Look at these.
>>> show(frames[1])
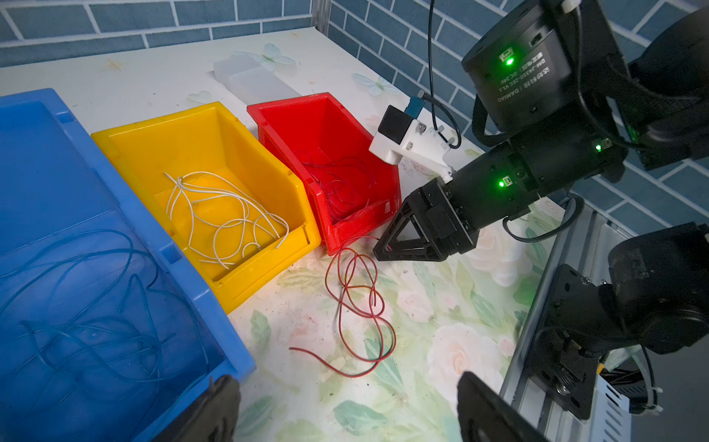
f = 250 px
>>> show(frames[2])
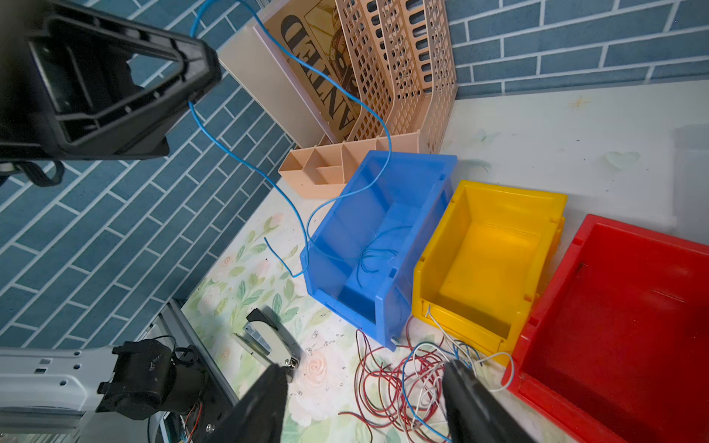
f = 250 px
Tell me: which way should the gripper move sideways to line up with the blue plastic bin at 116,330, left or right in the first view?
left
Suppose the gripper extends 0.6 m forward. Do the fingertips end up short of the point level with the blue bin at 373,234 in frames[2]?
No.
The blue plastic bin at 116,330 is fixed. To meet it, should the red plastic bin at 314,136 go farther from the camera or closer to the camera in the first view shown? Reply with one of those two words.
closer
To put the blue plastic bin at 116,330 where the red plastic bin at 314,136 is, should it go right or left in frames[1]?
right
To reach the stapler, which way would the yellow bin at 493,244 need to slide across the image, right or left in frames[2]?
left
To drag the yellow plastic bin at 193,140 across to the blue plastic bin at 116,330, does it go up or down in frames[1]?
down
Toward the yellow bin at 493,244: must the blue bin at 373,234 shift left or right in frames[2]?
right
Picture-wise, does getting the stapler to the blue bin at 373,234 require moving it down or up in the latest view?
up
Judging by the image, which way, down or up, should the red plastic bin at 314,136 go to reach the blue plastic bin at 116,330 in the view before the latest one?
down
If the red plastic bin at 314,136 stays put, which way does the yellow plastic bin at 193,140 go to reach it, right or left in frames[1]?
right
